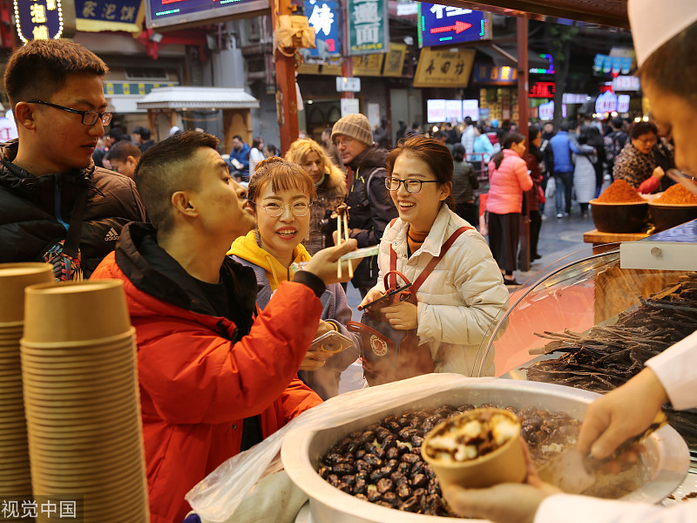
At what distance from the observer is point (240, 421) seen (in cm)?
163

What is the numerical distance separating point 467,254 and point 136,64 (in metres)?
14.6

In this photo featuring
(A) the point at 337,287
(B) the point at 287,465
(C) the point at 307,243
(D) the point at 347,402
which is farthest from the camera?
(C) the point at 307,243

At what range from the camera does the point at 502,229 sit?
8060mm

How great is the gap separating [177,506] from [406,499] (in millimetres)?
545

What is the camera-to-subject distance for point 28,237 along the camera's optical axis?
2154mm

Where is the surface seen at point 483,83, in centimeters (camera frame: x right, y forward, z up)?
(504, 2304, 667)

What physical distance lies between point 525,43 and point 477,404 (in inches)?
311

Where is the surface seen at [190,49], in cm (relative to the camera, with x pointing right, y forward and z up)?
(-411, 1619, 551)

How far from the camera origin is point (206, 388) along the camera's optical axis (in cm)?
138

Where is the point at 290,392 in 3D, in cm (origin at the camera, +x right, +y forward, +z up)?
(-18, 190, -40)

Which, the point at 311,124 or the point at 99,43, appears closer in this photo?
the point at 99,43

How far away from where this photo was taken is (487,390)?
172cm

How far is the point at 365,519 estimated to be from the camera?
1105 mm

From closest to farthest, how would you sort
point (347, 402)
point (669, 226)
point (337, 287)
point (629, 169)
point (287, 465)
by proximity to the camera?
point (287, 465), point (347, 402), point (337, 287), point (669, 226), point (629, 169)

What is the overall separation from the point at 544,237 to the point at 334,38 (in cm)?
580

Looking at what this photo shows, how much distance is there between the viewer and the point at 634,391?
3.53 feet

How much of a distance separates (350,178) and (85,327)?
15.1ft

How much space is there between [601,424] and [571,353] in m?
1.18

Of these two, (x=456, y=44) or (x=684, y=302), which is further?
(x=456, y=44)

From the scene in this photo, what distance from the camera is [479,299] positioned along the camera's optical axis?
2.63 metres

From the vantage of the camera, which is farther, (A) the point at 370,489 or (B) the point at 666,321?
(B) the point at 666,321

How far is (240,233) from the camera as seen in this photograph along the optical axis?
1.63m
